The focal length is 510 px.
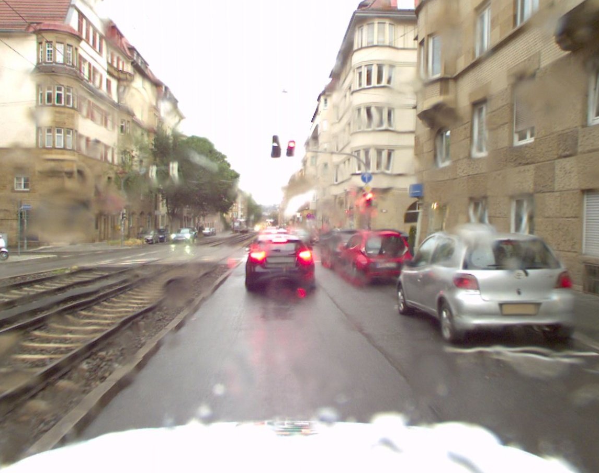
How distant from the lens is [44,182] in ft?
125

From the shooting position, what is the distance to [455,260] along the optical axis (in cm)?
694

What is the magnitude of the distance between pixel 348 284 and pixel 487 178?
5886 mm

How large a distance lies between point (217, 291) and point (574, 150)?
29.0ft

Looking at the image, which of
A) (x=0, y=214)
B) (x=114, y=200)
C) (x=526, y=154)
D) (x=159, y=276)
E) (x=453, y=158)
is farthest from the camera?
(x=114, y=200)

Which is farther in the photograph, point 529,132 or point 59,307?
point 529,132

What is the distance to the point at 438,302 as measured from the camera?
731cm

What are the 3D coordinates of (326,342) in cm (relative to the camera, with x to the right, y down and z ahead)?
(34, 142, 696)

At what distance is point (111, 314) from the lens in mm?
9642

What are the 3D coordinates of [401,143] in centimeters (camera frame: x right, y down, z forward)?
(769, -707, 3958)

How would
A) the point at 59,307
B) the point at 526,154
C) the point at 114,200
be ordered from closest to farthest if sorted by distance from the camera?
the point at 59,307 → the point at 526,154 → the point at 114,200

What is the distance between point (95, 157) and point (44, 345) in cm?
4295

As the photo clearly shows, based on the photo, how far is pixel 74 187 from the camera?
4025 cm

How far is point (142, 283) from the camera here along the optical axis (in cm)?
1486

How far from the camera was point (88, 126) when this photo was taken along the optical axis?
1692 inches

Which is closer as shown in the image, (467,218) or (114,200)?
(467,218)

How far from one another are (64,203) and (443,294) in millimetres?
37996

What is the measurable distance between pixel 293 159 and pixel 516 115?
13.7 metres

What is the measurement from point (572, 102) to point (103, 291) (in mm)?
12058

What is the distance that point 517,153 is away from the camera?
1449cm

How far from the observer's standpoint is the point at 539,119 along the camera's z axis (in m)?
13.4

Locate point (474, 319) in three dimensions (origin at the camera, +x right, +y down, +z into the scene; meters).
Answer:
(2.20, 1.04, 6.66)
